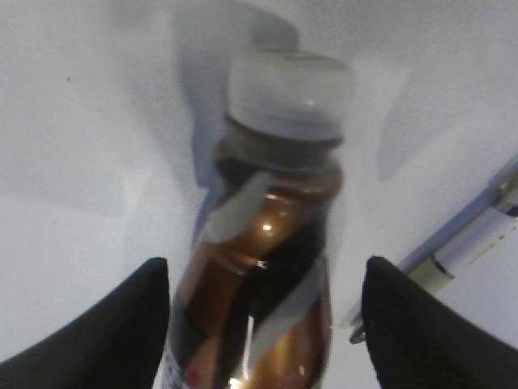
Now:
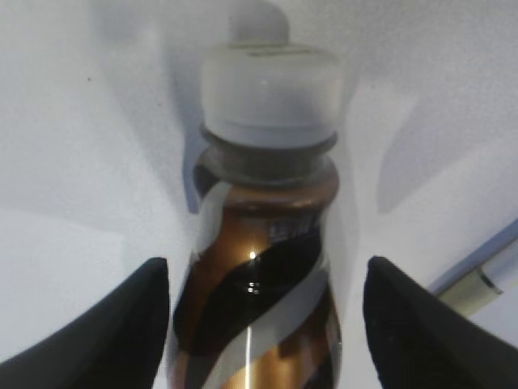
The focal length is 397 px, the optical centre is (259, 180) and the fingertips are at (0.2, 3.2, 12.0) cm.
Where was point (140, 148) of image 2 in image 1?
[149, 132]
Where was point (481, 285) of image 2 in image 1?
[435, 272]
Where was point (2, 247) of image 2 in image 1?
[1, 235]
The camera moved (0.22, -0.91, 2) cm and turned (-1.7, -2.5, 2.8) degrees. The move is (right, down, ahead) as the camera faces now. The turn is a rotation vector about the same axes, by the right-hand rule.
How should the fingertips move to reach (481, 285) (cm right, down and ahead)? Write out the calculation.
Match in image 1: (435, 272)
Lens distortion: small
Without the rotation = (435, 272) rotated by (1.7, 2.5, -2.8) degrees = (459, 252)
Shift in y = 252 - 285 = -33 px
Pixels from centre = 252 - 180 = 72 px
Depth = (focal length * move down - pixels from centre * move ahead) / shift = (397 * (-0.91) - 72 * 2) / (-33) = (-361.27 - 144) / (-33) = -505.27 / (-33) = 15.3 cm
Right of the camera ≈ 8.4 cm
Down from the camera ≈ 4.0 cm
From the fingertips = (right, down, depth) - fingertips = (8.4, 4.0, 15.3) - (0.2, 3.2, 12.0) = (8.2, 0.8, 3.3) cm
Between the fingers? no
